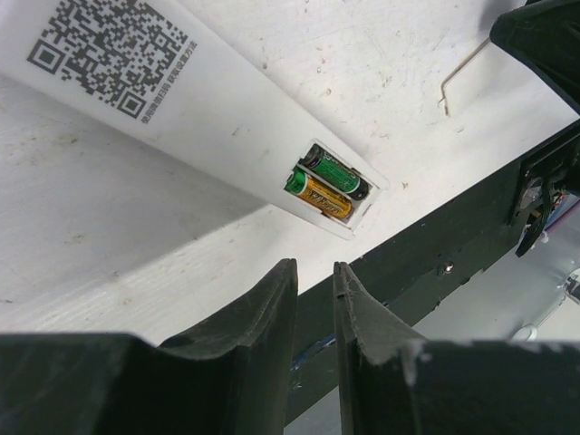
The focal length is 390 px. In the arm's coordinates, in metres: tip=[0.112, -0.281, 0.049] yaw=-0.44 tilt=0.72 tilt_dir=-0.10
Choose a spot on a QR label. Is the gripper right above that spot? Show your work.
QR label: pixel (111, 44)
Going straight down, the gripper lands at: (259, 216)
Offset right in the image ~ -0.042 m
Offset up in the image ~ 0.083 m
Image right, in the arm's axes = (cos(yaw), sin(yaw)) = (cos(-0.44), sin(-0.44)) = (0.905, -0.426)
Image up, in the arm's axes = (-sin(yaw), cos(yaw)) = (0.426, 0.905)
Move = offset right * image right + offset up * image up = -0.042 * (0.905, -0.426) + 0.083 * (0.426, 0.905) = (-0.003, 0.093) m
Goal = tip + move = (0.112, -0.281) + (-0.003, 0.093) = (0.109, -0.188) m
Distance to move = sqrt((-0.003)**2 + 0.093**2) = 0.093 m
Lined up (within 0.02 m)? 0.093 >= 0.02, so no
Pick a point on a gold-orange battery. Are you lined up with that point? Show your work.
Gold-orange battery: pixel (303, 185)
Going straight down, the gripper lands at: (259, 216)
Offset right in the image ~ 0.011 m
Offset up in the image ~ 0.022 m
Image right, in the arm's axes = (cos(yaw), sin(yaw)) = (cos(-0.44), sin(-0.44)) = (0.905, -0.426)
Image up, in the arm's axes = (-sin(yaw), cos(yaw)) = (0.426, 0.905)
Move = offset right * image right + offset up * image up = 0.011 * (0.905, -0.426) + 0.022 * (0.426, 0.905) = (0.019, 0.015) m
Goal = tip + move = (0.112, -0.281) + (0.019, 0.015) = (0.131, -0.266) m
Distance to move = sqrt(0.019**2 + 0.015**2) = 0.024 m
Lined up (within 0.02 m)? 0.024 >= 0.02, so no
